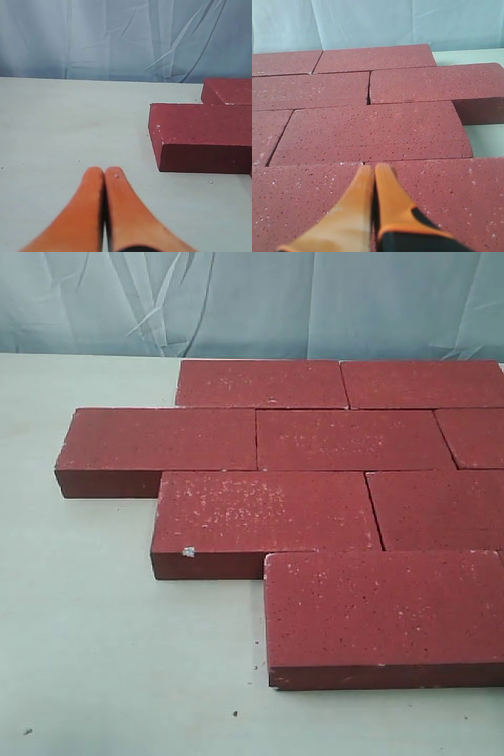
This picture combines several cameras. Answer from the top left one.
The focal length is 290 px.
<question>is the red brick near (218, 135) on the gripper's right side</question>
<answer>Yes.</answer>
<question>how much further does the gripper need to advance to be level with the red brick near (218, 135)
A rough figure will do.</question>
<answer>266 millimetres.</answer>
